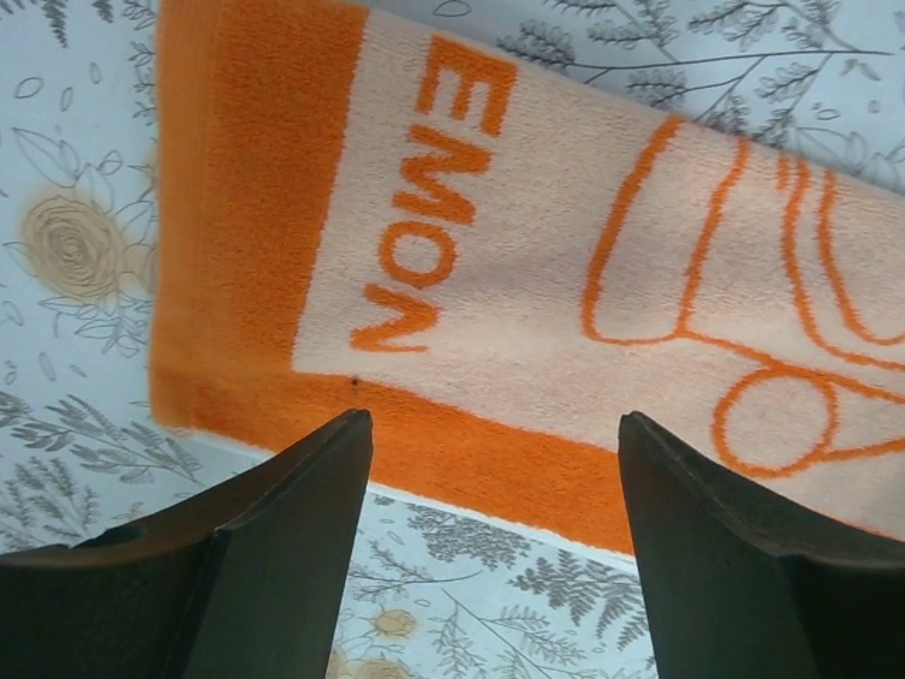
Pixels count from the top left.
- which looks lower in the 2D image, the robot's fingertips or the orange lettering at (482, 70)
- The robot's fingertips are lower in the 2D image.
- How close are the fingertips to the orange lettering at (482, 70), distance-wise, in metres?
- The separation between the fingertips and the orange lettering at (482, 70) measures 0.112 m.
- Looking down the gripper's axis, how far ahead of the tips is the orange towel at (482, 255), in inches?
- Along the tool axis, the orange towel at (482, 255) sits beyond the tool tip by 3.2 in.
